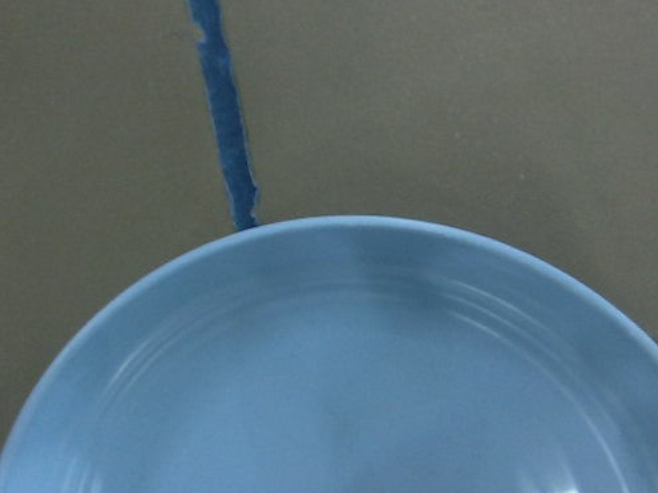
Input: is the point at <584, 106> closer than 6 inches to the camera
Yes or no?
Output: no
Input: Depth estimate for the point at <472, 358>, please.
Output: 6.8 inches
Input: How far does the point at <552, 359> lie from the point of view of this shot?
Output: 6.7 inches
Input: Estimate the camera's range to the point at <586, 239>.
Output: 7.0 inches
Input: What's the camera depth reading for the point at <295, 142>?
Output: 7.3 inches
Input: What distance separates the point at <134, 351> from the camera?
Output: 6.7 inches
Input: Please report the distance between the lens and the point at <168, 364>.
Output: 6.9 inches
